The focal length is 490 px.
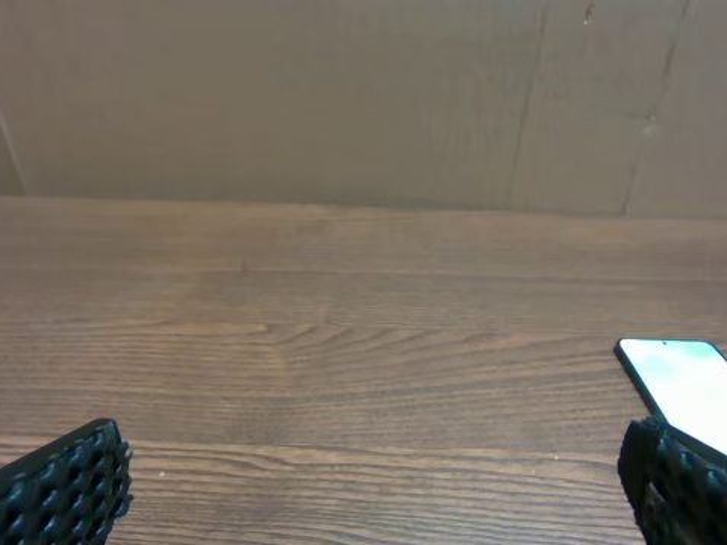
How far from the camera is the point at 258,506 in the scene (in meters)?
0.264

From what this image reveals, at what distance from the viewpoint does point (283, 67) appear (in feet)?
1.812

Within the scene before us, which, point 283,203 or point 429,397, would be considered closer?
point 429,397

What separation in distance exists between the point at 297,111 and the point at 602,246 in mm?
378

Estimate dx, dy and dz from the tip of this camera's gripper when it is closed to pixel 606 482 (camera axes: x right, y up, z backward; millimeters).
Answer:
(141, -87, -186)

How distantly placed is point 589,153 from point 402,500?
48.3cm

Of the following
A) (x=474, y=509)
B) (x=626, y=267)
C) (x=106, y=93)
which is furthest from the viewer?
(x=106, y=93)

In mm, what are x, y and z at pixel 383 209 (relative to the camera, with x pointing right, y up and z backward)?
(25, 79, -617)

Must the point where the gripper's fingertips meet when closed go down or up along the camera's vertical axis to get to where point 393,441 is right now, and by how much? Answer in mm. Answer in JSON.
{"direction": "down", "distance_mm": 71}

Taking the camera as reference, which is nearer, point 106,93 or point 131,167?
point 106,93

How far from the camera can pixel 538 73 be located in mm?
542

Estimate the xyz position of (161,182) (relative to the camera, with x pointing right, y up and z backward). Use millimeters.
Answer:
(-261, 116, -635)

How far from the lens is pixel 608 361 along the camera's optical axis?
0.373m

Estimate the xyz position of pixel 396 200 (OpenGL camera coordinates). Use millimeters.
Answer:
(41, 91, -626)

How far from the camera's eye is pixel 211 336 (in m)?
0.389

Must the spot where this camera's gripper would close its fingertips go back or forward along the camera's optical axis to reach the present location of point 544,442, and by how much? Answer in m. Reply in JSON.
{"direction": "forward", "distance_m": 0.210}

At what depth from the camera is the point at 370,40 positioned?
0.533 metres

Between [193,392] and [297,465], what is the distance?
0.097m

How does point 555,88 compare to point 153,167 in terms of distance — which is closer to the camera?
point 555,88

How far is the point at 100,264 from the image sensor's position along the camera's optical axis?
1.593 feet

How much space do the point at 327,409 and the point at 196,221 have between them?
1.106 ft

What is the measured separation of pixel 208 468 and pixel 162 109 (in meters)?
0.457

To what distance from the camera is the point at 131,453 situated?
292 mm

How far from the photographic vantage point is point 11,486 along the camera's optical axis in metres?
0.070

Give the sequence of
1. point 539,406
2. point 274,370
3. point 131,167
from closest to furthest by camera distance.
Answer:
point 539,406
point 274,370
point 131,167

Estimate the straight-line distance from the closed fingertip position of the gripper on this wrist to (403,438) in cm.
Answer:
22.4

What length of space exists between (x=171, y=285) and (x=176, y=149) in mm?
232
